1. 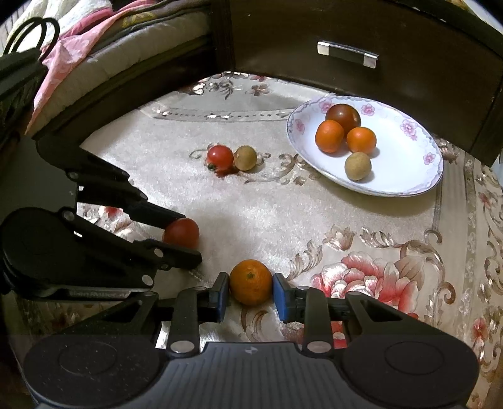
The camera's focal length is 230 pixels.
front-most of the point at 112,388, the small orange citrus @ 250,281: The point at 112,388
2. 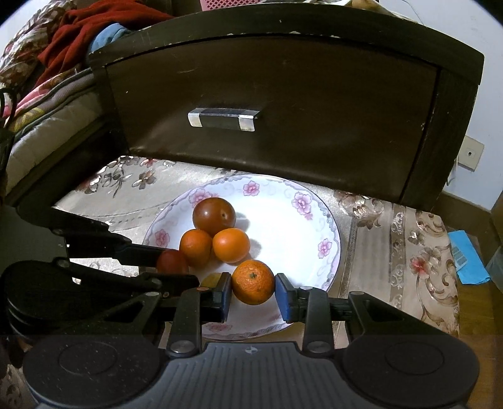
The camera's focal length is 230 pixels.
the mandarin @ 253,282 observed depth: 13.1 cm
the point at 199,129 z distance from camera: 29.2 cm
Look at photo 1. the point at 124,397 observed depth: 3.4 cm
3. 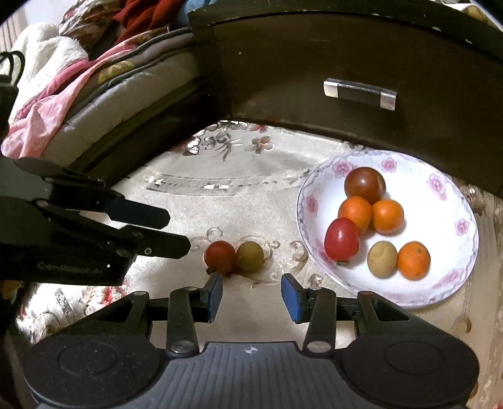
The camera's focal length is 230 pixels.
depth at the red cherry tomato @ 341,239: 16.6 cm
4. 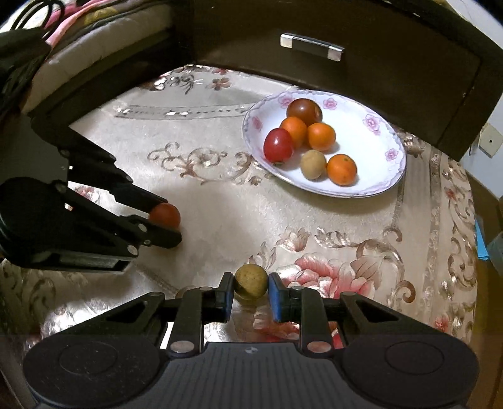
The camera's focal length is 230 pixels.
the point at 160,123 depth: 28.1 cm
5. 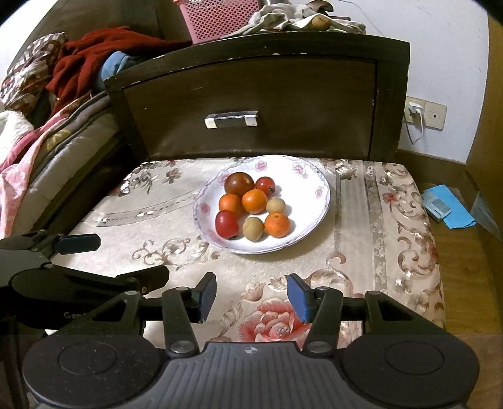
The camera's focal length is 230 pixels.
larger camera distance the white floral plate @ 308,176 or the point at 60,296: The white floral plate @ 308,176
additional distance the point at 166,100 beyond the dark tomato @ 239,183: 4.9 cm
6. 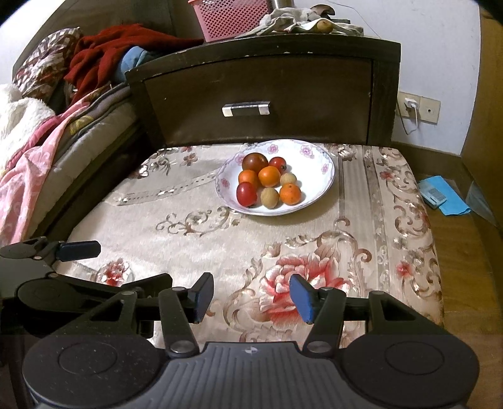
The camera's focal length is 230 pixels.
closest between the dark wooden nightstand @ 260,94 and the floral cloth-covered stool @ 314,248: The floral cloth-covered stool
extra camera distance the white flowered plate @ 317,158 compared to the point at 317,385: 31.2 cm
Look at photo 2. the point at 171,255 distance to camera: 17.8 cm
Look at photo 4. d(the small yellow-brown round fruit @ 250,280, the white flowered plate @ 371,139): 22.9 cm
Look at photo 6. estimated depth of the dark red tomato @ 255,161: 35.3 cm
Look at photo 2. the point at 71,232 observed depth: 12.7 cm
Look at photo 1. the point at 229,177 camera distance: 23.9 cm
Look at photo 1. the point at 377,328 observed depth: 6.0 cm
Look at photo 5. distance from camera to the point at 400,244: 23.8 cm
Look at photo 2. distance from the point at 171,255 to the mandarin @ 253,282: 8.1 cm
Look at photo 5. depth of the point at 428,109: 51.7 cm
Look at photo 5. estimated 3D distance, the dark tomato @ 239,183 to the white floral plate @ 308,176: 9.7 cm
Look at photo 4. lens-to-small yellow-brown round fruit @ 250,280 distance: 13.3 cm
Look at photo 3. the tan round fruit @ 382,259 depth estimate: 15.7 cm
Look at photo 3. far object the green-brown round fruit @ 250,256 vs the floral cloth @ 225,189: The floral cloth
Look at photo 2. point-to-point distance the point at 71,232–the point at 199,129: 21.9 cm
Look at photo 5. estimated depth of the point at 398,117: 26.9 cm
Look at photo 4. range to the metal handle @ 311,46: 24.3 cm
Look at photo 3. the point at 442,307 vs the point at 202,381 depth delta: 9.6 cm
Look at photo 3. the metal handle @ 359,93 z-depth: 21.8 cm
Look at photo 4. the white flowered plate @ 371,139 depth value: 24.6 cm
